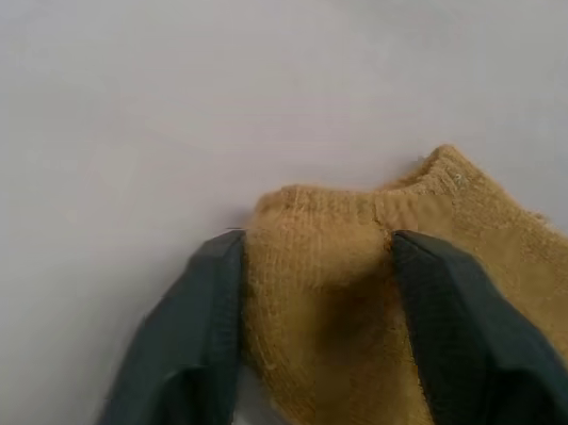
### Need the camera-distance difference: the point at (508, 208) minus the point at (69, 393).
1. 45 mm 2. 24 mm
1.

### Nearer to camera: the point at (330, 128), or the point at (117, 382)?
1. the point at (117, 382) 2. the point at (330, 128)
1.

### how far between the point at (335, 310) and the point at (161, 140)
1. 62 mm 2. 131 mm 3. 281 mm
1.

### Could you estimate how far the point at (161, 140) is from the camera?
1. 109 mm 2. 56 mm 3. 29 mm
1.

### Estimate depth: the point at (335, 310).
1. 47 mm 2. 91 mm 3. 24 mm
2.

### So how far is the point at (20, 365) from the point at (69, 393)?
11 mm

